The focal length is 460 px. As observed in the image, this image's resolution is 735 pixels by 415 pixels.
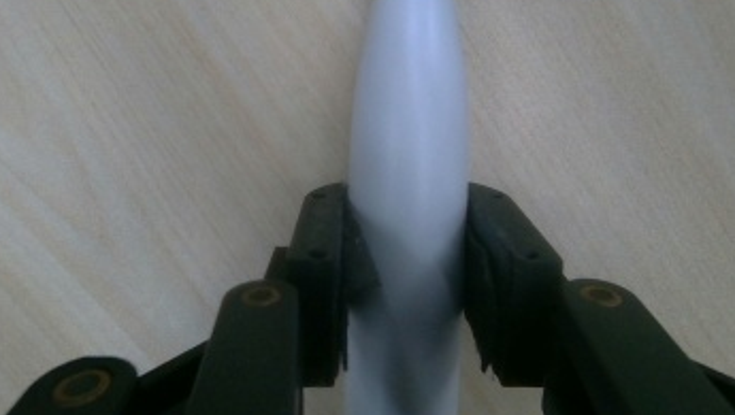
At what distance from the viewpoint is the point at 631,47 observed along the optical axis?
114 millimetres

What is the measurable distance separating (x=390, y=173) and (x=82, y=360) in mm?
55

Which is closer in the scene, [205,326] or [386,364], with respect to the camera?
[386,364]

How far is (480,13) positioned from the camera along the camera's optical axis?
11.3 cm

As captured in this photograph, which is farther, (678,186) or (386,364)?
(678,186)

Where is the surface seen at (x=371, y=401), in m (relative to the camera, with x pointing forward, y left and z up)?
(0.094, -0.001, -0.039)

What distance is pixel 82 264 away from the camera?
122mm

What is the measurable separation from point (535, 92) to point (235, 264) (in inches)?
3.54

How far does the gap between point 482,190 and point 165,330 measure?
0.306 ft

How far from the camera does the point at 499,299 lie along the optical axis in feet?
0.25

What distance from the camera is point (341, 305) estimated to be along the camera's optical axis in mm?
77

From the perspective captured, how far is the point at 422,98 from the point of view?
8.3 centimetres

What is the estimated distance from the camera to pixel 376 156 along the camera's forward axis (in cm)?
8.6

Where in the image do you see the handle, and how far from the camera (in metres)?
(410, 115), 0.083 metres

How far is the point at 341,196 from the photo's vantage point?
9.5 centimetres

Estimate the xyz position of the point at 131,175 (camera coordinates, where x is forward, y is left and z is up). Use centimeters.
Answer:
(11.8, 6.1, 0.8)
